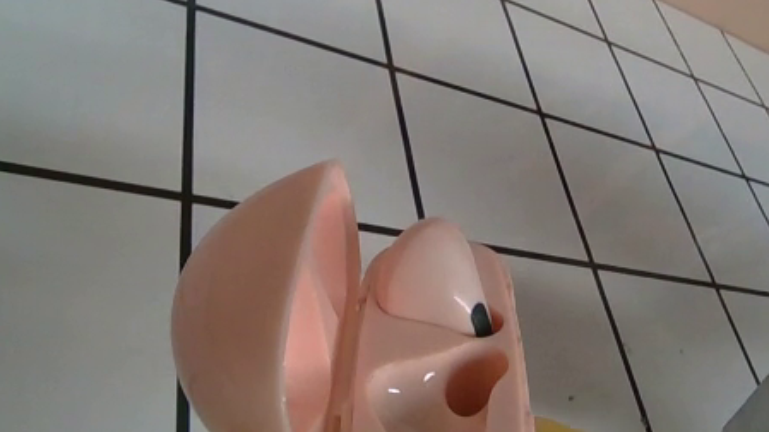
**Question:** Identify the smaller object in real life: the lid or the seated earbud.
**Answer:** the seated earbud

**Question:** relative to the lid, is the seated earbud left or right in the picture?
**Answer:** right

